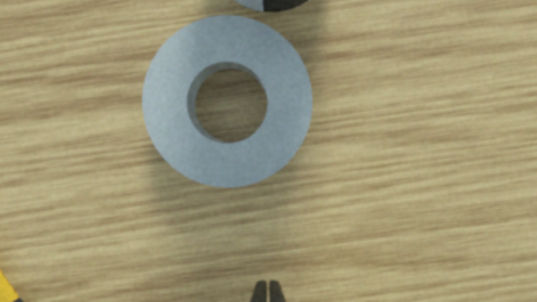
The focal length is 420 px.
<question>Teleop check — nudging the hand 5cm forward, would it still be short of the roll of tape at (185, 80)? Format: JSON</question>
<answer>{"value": false}</answer>
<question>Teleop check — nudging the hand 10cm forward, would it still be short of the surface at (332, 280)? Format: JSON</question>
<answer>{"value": false}</answer>
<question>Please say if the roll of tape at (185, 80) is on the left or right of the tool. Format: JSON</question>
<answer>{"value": "left"}</answer>
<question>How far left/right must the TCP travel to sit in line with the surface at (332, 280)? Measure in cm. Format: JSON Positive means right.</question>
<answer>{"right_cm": 3.0}</answer>
